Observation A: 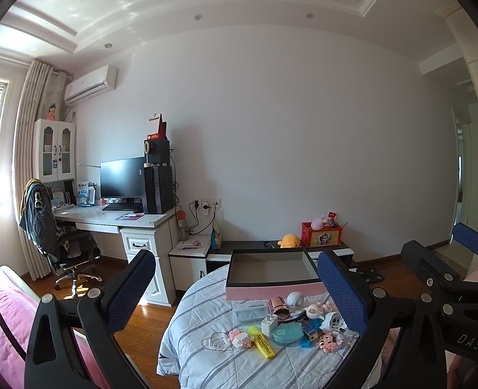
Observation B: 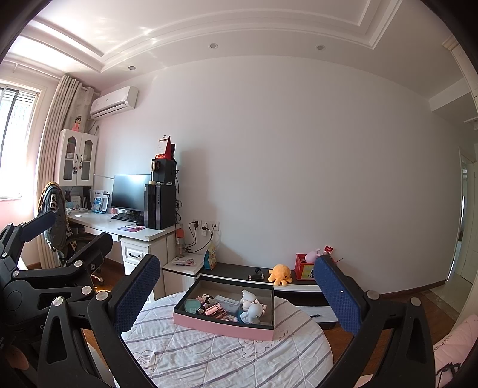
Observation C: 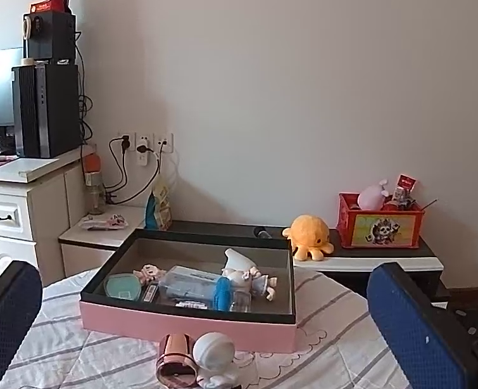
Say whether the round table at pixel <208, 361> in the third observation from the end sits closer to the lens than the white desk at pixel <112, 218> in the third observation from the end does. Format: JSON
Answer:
{"answer": true}
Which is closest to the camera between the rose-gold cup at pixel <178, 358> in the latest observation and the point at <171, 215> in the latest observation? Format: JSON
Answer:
{"answer": "rose-gold cup at pixel <178, 358> in the latest observation"}
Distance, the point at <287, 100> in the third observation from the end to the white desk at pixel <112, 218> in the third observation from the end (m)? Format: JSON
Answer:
{"answer_m": 1.80}
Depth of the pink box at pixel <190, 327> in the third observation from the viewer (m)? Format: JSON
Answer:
{"answer_m": 0.47}
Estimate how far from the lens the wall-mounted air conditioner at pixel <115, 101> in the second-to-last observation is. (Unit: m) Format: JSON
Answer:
{"answer_m": 1.66}
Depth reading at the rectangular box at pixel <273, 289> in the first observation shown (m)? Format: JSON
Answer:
{"answer_m": 0.50}
